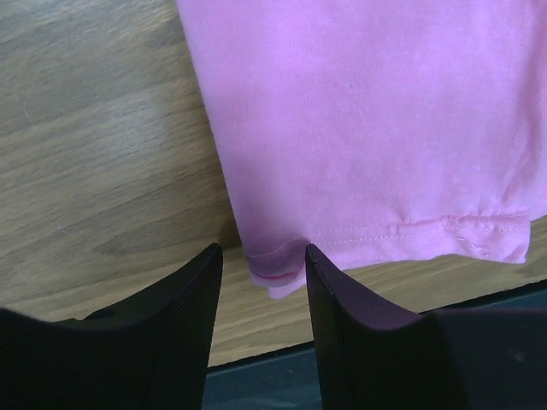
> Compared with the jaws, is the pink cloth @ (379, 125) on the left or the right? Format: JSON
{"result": "right"}
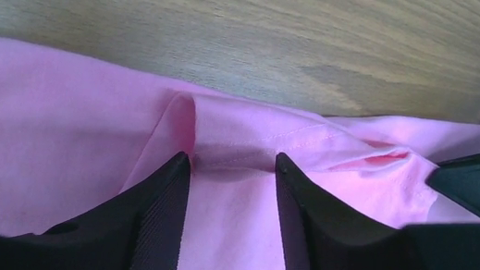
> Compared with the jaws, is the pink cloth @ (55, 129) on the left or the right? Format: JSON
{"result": "left"}
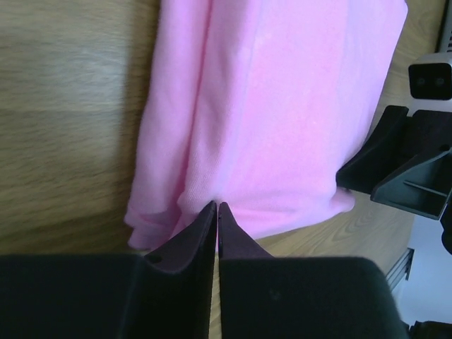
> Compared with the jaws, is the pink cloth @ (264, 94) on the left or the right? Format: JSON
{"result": "right"}
